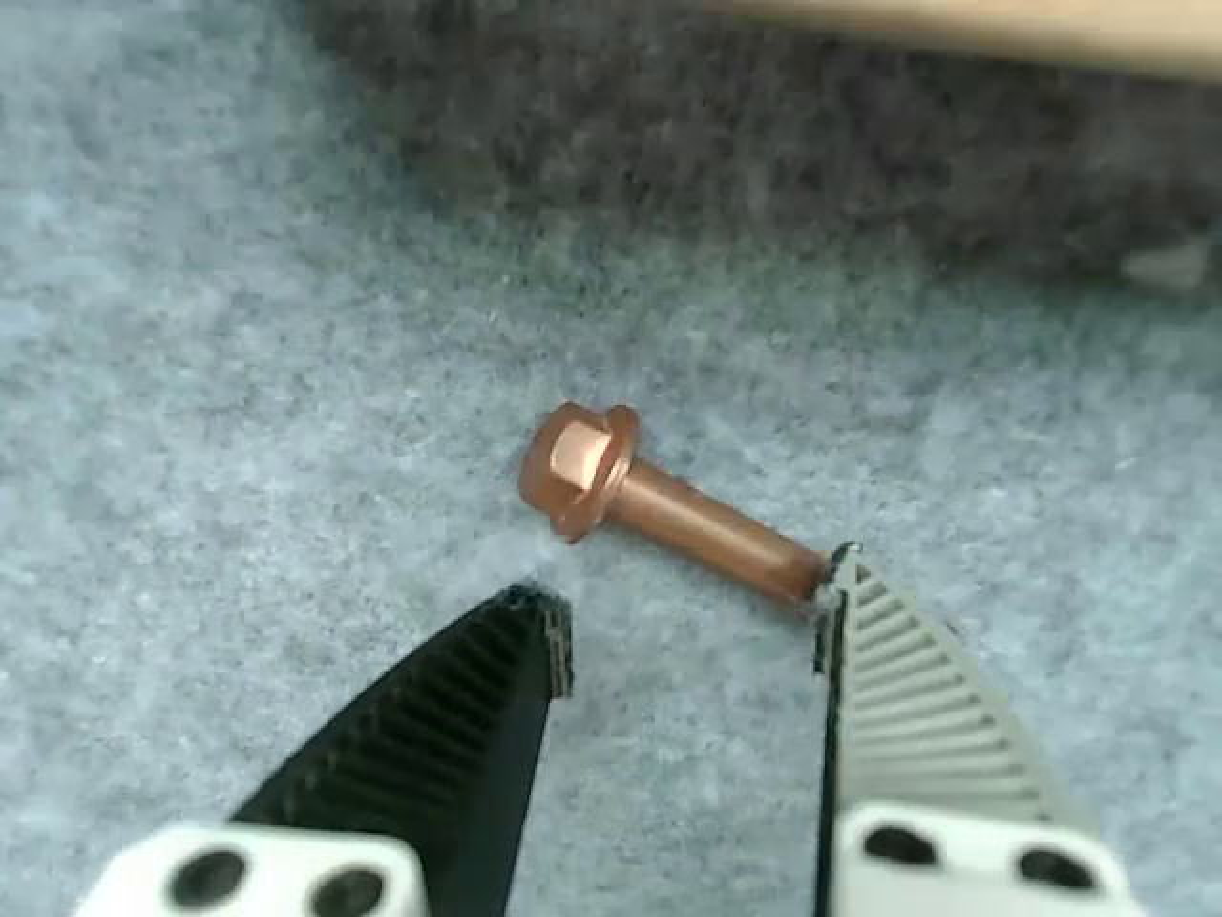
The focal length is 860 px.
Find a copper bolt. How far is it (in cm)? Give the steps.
Position in the image: (583, 478)
Opposite edges: (539, 428), (742, 584)
Span in pixels = sqrt((742 - 539)^2 + (584 - 428)^2) = 256 px
True span ≈ 3.6 cm
Depth = focal length * true span / span in pixels = 860 * 3.6 / 256 = 12.1 cm
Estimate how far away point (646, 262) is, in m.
0.105
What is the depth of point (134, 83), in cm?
10.0
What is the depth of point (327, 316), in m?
0.111
